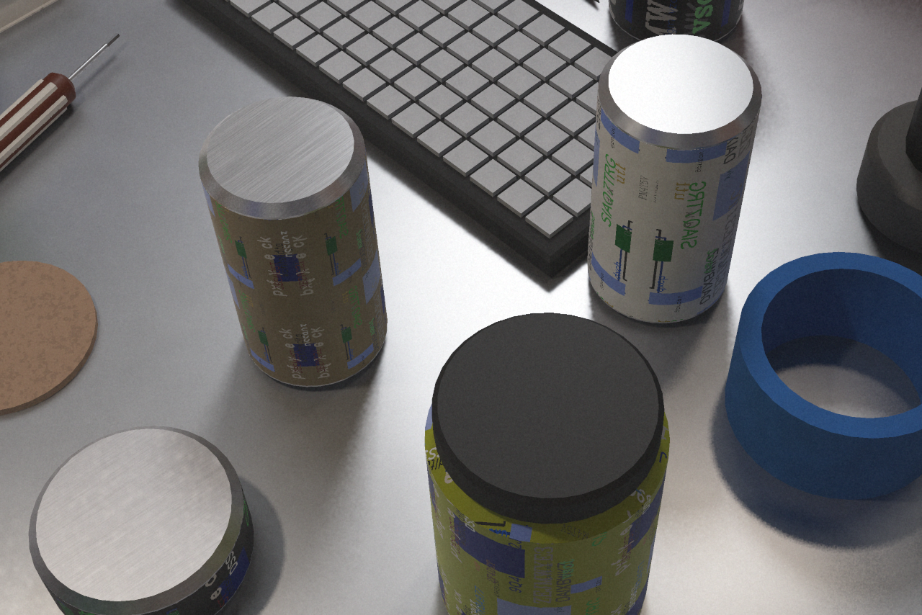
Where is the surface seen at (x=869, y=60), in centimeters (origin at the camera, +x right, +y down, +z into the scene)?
(21.9, -13.2, 73.1)

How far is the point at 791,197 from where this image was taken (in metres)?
0.673

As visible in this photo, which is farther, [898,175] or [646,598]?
[898,175]

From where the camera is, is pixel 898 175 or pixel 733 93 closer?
pixel 733 93

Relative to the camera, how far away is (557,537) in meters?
0.440

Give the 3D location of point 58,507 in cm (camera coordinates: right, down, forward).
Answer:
(-15.9, 7.9, 54.0)

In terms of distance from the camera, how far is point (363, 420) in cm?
60.2

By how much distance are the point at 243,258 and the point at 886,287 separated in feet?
0.893

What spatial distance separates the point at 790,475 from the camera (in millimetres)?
569

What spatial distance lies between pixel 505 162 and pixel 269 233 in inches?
7.07

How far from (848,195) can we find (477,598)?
30.4 cm

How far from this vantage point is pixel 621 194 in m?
0.568

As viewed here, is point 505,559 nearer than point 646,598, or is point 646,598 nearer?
point 505,559

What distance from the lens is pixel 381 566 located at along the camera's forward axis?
0.558 meters

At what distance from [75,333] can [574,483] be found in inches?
11.70

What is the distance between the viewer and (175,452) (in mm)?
554

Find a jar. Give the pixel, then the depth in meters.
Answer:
(546, 469), 0.434 meters

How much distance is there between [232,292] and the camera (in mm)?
584
